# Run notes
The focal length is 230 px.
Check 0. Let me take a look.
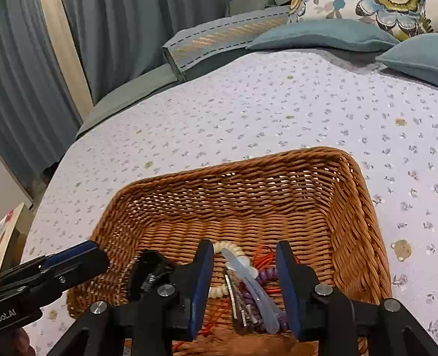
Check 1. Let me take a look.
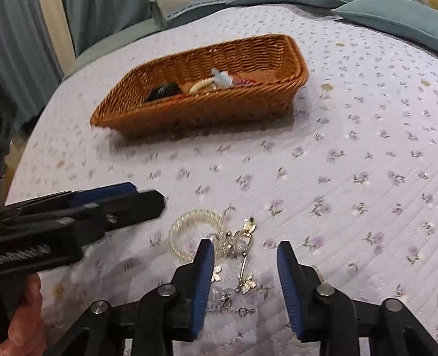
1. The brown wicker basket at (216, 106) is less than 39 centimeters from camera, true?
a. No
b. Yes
b
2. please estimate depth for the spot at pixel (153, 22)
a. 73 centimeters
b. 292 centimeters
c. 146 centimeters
c
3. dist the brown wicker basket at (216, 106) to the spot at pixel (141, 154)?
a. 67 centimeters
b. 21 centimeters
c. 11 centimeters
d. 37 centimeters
c
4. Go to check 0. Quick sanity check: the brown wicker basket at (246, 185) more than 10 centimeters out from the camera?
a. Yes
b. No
a
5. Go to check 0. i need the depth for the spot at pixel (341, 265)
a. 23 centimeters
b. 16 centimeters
b
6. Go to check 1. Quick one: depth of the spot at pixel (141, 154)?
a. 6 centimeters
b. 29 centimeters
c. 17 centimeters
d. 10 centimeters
b
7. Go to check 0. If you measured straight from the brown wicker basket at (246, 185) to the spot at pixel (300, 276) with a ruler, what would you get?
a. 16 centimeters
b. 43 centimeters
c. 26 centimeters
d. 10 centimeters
a
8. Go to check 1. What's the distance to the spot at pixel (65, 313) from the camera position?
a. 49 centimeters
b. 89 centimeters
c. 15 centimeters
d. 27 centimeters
c
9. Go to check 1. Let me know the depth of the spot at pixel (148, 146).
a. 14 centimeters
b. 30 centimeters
b
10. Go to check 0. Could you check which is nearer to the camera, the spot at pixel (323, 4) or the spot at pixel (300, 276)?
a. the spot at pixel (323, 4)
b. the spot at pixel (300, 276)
b
